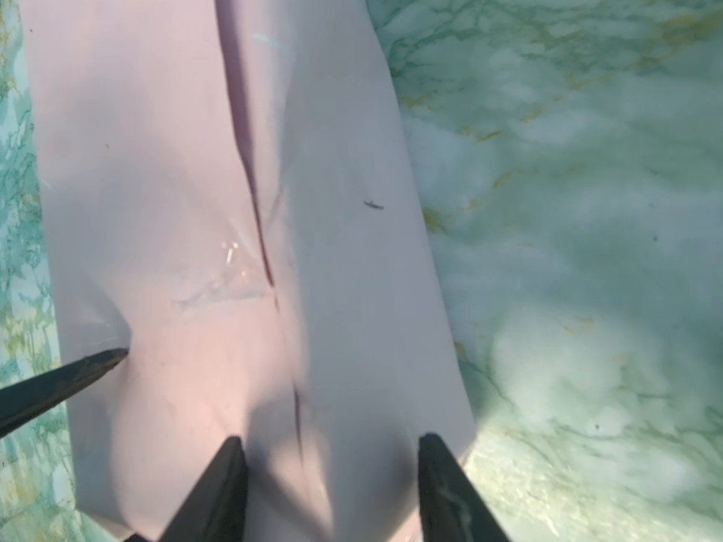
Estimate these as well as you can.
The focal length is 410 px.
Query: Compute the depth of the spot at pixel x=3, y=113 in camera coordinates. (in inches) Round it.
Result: around 15 in
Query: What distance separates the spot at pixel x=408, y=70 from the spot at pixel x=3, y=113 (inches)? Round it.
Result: around 19 in
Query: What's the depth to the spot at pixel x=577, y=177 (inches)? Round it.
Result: around 5 in
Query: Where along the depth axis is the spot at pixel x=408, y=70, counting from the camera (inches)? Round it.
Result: around 6 in
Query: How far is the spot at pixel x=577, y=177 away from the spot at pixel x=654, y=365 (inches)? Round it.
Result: around 2 in
